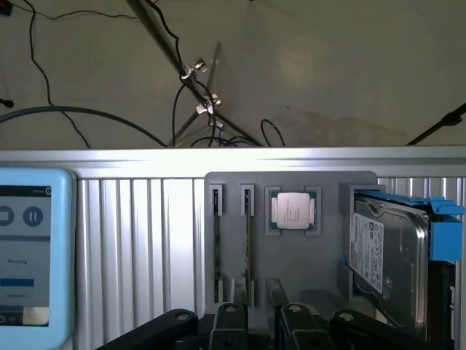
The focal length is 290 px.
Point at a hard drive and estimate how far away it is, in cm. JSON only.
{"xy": [389, 231], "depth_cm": 23.5}
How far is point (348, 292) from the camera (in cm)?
30.9
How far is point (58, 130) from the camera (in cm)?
123.3
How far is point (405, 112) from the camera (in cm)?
118.9
